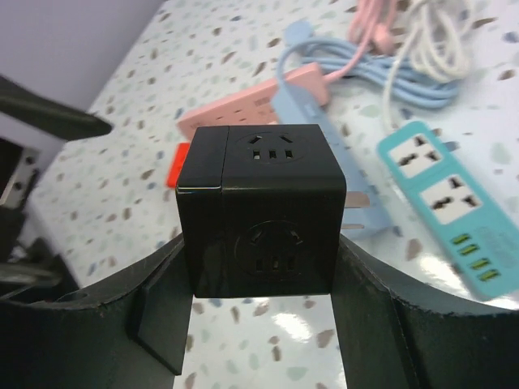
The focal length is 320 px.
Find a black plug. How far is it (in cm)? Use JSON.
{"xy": [262, 188], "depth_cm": 10.7}
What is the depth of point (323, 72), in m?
0.367
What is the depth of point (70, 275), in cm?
49.5
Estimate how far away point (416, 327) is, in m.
0.061
